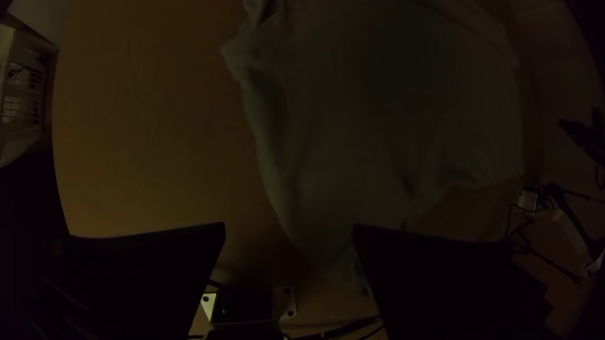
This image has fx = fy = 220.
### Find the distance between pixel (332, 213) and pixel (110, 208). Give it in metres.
0.258 metres.

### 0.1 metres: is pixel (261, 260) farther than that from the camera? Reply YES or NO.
YES.

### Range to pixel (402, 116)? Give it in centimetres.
22.3 centimetres.

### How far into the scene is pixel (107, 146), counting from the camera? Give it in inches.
7.2 inches.

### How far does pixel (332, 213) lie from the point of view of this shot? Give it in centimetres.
22.4 centimetres.

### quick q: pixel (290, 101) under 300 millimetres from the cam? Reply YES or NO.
YES.

